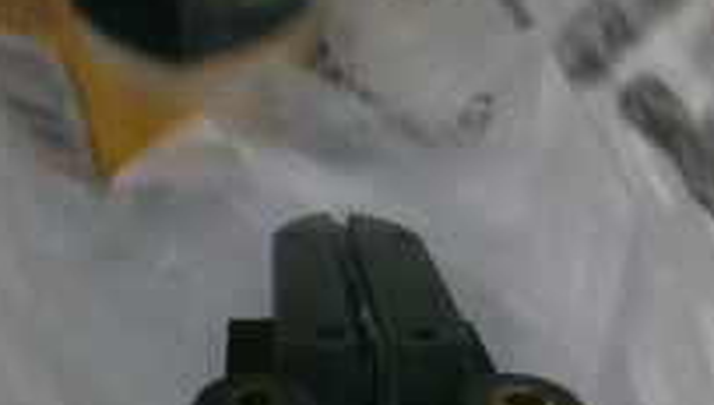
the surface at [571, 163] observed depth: 14 cm
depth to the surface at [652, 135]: 14 cm
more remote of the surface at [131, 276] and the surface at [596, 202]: the surface at [596, 202]
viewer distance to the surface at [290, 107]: 12 cm
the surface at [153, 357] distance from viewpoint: 11 cm
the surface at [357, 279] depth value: 9 cm
